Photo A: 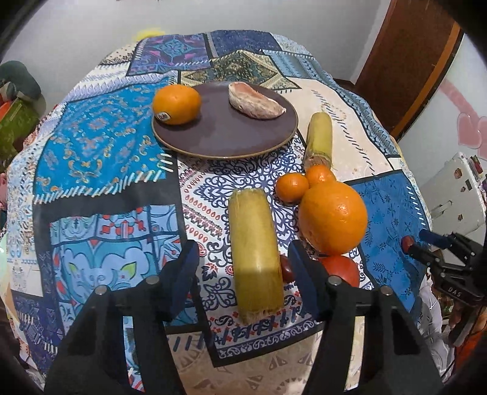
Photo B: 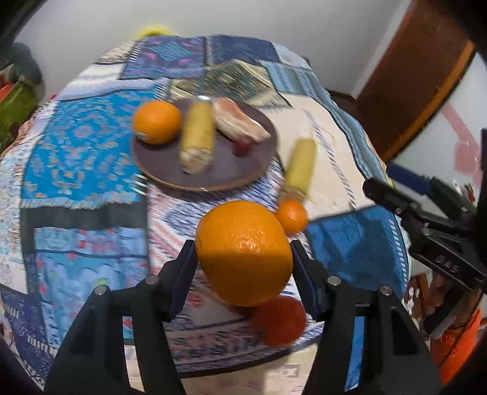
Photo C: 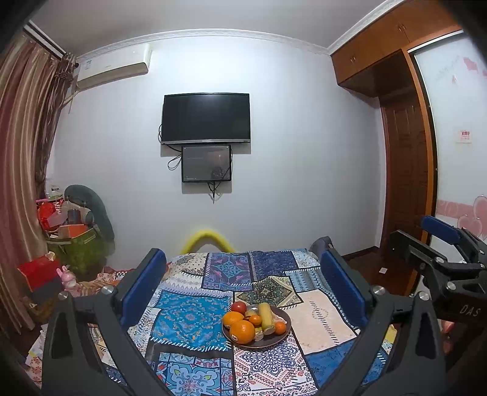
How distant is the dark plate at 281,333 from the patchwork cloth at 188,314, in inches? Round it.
approximately 11 inches
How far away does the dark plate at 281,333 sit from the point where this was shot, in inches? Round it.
approximately 15 inches
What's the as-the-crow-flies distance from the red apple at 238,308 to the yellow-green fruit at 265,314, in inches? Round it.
approximately 4 inches
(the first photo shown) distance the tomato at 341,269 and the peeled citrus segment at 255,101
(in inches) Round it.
approximately 9 inches
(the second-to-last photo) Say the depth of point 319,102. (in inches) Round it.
approximately 15 inches
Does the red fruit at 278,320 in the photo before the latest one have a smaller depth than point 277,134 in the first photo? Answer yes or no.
yes
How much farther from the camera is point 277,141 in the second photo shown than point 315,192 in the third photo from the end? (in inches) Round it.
3 inches
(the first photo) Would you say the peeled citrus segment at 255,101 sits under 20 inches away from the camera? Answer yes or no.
yes
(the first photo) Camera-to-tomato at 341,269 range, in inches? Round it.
approximately 5 inches
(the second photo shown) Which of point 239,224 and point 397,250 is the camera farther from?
point 397,250
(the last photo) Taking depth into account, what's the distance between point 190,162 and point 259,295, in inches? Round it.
approximately 43 inches
